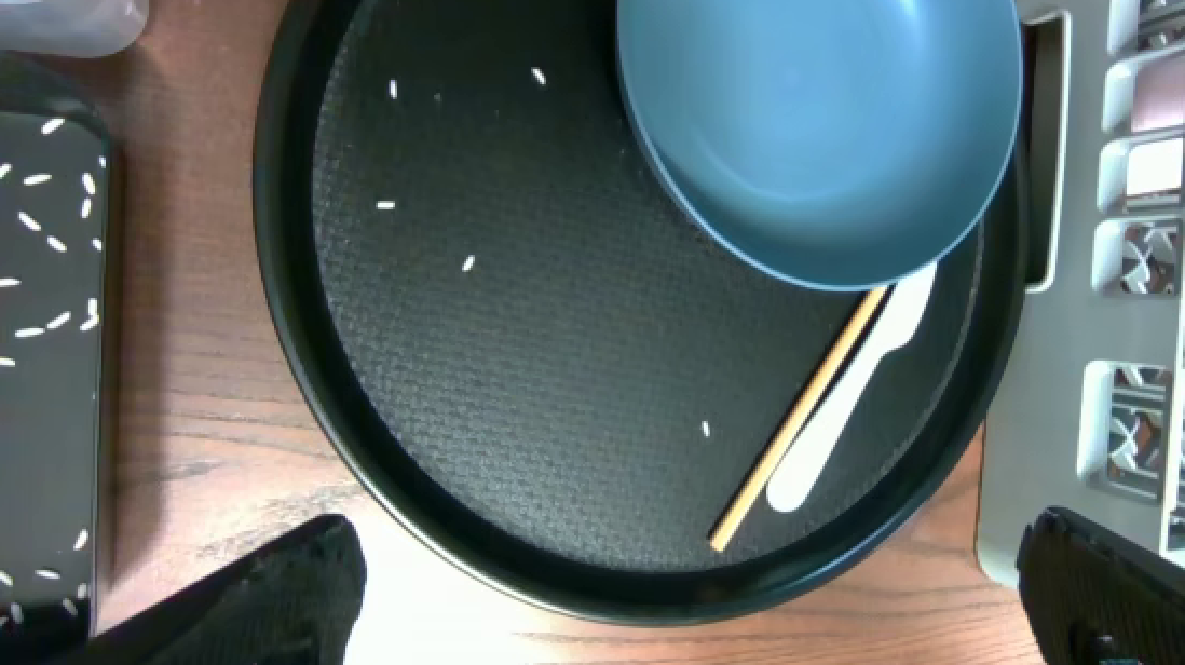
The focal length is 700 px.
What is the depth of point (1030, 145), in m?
0.384
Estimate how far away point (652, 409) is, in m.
0.310
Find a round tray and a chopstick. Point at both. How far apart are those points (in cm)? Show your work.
Round tray: pixel (551, 363), depth ≈ 29.1 cm
Chopstick: pixel (786, 432), depth ≈ 33.5 cm
Offset across the image ≈ 11.0 cm
Depth offset = 33.5 − 29.1 = 4.4 cm
Distance = √(offset across the image² + depth offset²) = √(11.0² + 4.4²) = 11.8 cm
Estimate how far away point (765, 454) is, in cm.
33.3
